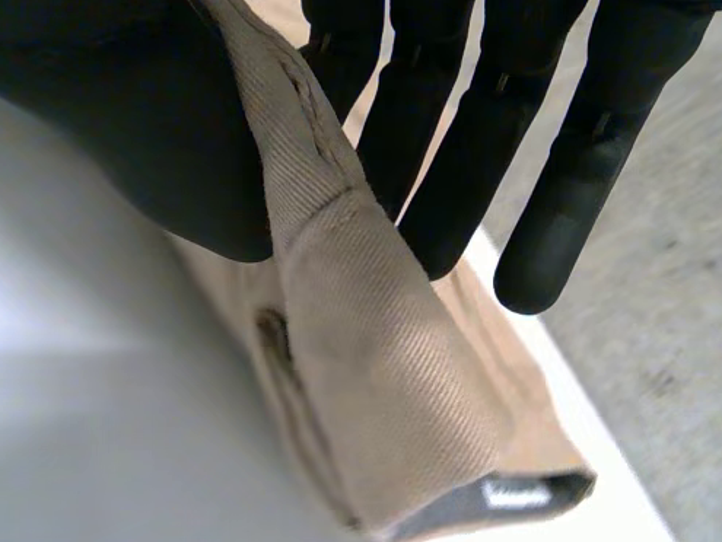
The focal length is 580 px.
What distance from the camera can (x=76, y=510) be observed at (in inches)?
5.85

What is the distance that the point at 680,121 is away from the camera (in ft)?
1.898

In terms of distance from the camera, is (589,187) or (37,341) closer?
(589,187)

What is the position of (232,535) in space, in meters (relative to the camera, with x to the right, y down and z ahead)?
(-0.041, 0.085, 0.179)

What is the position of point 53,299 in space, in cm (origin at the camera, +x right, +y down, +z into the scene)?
(-9.9, 0.9, 18.2)

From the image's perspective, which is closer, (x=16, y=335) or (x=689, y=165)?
(x=16, y=335)

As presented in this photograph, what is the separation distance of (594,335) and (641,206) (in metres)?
0.141

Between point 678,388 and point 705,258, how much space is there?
128mm

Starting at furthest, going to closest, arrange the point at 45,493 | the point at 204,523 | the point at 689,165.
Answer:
the point at 689,165 → the point at 204,523 → the point at 45,493

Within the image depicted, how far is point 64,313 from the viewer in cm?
18.2

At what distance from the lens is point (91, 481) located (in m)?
0.156

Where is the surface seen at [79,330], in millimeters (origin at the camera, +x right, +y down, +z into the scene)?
(-90, 19, 182)

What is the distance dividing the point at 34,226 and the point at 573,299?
54.7 centimetres

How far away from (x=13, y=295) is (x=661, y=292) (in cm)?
56.9

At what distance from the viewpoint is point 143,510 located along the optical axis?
0.162 m

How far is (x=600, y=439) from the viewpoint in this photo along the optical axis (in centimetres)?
54.4

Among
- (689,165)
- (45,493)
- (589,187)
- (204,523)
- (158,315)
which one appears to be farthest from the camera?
(689,165)

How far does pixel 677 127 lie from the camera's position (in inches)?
22.82

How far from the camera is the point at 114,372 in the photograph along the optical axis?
182mm

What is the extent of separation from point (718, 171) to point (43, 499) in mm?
611

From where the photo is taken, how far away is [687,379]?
55.1 cm

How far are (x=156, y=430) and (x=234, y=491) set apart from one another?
0.033 m
